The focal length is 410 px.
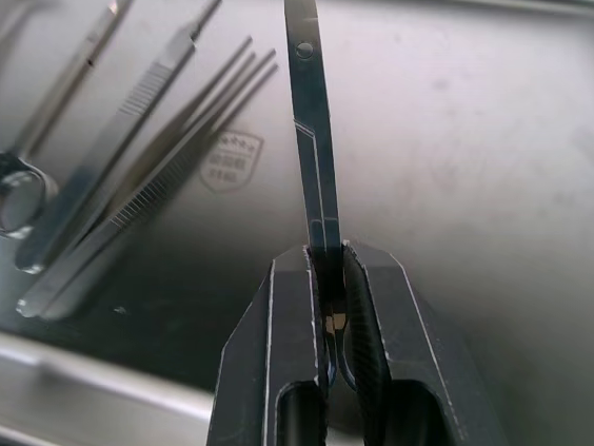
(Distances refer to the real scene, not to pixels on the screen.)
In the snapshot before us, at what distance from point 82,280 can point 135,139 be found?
5.3 centimetres

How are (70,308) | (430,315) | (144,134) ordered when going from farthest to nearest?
(144,134)
(70,308)
(430,315)

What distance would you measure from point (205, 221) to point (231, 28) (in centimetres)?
8.3

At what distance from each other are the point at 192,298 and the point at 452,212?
0.08 m

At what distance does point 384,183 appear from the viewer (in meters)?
0.14

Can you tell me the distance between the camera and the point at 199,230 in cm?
13.1

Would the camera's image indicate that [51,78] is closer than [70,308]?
No

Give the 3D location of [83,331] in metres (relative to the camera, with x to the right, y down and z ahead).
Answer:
(-0.063, 0.032, 0.119)

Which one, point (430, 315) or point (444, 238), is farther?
point (444, 238)

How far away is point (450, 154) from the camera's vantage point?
0.14 metres

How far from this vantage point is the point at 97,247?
0.13m

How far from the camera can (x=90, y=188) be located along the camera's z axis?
13.9 cm

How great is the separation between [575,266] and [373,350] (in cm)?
9.2

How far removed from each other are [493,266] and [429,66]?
76 millimetres

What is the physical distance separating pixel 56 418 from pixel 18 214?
68 mm

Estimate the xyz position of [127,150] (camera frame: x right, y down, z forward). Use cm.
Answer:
(-6.0, -2.6, 14.5)

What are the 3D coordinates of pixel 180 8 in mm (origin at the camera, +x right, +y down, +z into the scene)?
(-48, -88, 169)

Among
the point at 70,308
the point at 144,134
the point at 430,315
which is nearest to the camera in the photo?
the point at 430,315

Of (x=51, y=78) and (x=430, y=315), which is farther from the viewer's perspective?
(x=51, y=78)

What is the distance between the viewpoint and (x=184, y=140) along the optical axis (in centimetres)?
14.5

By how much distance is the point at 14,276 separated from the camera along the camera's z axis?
0.418ft

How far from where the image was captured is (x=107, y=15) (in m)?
0.17

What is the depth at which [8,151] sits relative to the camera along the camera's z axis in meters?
0.15
